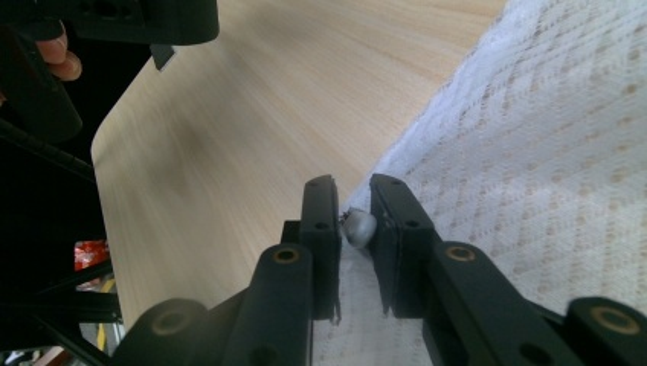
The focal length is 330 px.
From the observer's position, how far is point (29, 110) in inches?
6.18

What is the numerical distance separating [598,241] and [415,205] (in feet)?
0.154

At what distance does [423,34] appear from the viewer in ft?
0.440

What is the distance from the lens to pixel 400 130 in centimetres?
12.5

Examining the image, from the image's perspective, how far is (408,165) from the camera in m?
0.118

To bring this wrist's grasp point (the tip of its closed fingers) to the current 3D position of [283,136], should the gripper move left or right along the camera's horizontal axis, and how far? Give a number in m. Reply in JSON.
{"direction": "left", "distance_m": 0.028}

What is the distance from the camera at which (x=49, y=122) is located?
0.546 feet

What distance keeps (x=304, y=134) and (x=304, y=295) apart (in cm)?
10.5

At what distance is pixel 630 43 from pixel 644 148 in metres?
0.028

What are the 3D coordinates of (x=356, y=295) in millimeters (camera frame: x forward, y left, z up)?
(111, -11, -38)

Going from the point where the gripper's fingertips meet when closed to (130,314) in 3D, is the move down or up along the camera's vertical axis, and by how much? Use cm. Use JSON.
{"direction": "down", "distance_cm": 6.8}

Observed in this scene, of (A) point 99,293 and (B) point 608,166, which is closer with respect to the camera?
(B) point 608,166

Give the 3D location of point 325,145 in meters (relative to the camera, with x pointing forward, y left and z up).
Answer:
(0.143, -0.001, 0.016)

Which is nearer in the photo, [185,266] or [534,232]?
[534,232]

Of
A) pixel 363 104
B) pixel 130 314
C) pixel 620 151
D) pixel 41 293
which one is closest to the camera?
pixel 620 151

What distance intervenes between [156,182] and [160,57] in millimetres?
131

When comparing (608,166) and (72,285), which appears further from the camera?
(72,285)

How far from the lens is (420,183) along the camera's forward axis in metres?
0.113

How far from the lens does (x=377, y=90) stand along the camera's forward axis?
0.450ft

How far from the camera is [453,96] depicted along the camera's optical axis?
0.382ft

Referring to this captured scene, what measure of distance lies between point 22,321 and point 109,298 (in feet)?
0.761

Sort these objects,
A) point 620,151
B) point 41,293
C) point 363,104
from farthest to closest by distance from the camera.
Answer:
point 41,293 > point 363,104 > point 620,151

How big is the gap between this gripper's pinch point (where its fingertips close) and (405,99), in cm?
4.8

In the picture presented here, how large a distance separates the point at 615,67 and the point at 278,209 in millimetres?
120

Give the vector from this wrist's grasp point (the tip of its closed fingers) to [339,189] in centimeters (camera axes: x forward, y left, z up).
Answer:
(1.9, 0.2, 0.4)

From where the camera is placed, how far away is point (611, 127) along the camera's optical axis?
0.083 metres

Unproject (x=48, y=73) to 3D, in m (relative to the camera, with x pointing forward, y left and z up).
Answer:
(0.149, 0.124, 0.049)
